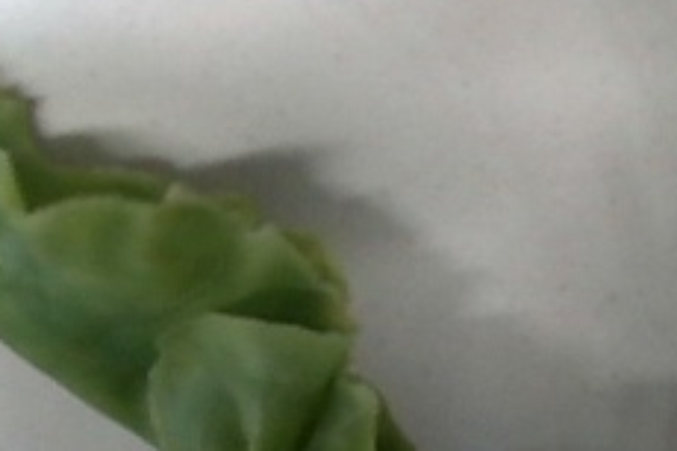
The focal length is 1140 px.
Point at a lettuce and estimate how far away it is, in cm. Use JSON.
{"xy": [186, 316], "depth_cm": 13.8}
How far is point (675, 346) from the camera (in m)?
0.14
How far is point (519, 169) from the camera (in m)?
0.14
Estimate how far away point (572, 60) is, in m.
0.14
